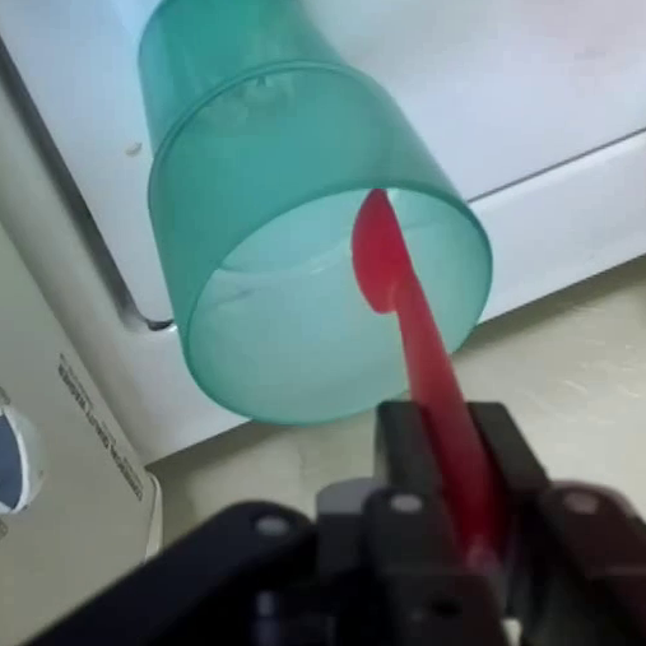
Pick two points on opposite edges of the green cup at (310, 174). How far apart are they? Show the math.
Actual size ≈ 7.8 cm
Edges: (166, 275), (401, 111)
Size in the image = √((401 − 166)² + (275 − 111)²) = 287 px
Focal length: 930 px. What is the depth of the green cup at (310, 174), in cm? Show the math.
Distance from the camera = focal length × actual size ÷ size in the image = 930 × 7.8 ÷ 287 = 25.3 cm
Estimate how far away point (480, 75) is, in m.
0.383
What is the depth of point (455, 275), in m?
0.250
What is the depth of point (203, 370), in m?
0.250
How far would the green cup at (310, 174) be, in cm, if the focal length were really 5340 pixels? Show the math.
Distance from the camera = focal length × actual size ÷ size in the image = 5340 × 7.8 ÷ 287 = 145.1 cm
